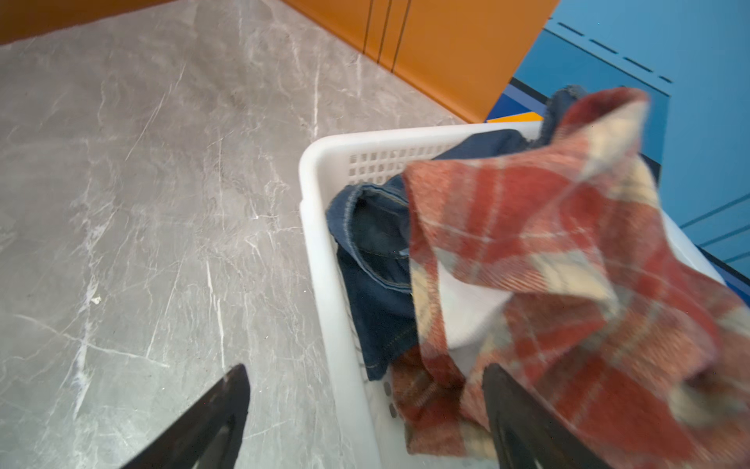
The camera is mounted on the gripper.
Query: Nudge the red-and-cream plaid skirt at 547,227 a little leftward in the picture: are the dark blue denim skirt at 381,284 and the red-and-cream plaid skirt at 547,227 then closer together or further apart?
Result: Closer together
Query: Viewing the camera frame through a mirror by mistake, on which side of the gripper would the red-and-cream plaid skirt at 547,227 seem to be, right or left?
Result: Left
